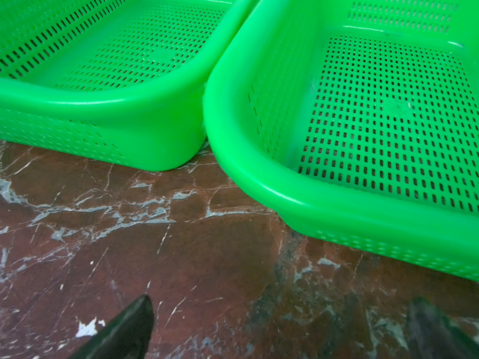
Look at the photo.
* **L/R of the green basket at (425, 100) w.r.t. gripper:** Right.
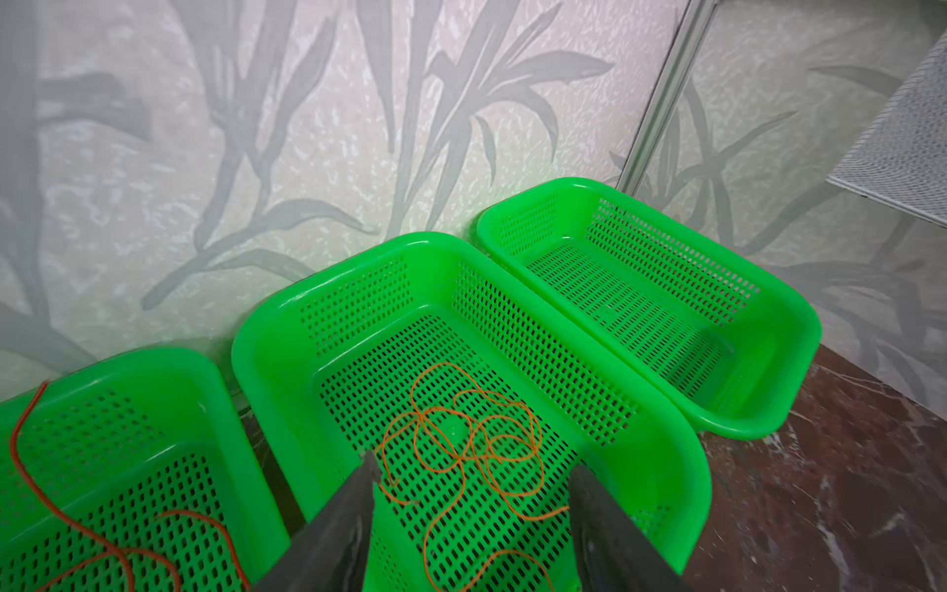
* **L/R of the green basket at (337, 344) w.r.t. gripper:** Left.
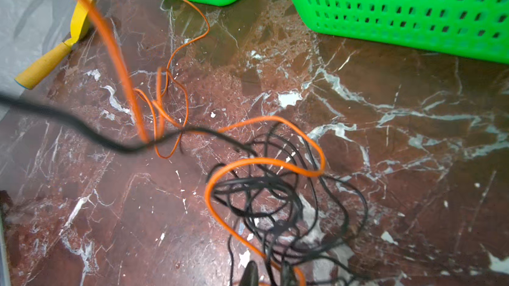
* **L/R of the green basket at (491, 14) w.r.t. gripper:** Right.
